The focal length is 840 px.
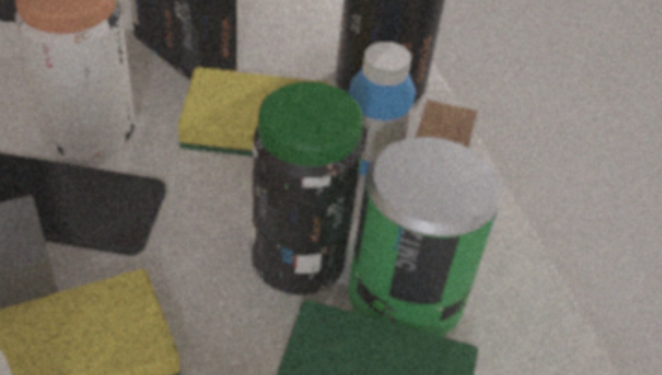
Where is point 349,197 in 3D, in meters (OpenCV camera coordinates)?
(0.009, 0.006, 0.486)

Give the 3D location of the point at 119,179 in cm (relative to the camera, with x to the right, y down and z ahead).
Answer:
(-15.1, -0.6, 58.5)

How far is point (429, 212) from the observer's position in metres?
0.447

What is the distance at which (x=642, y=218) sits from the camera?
1821mm

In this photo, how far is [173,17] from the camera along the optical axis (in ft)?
2.123

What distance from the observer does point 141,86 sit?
0.669m

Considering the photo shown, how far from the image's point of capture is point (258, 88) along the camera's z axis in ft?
2.097

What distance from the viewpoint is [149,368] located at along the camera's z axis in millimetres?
466

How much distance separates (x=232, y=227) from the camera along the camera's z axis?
0.573 m

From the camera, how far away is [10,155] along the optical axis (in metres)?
0.592

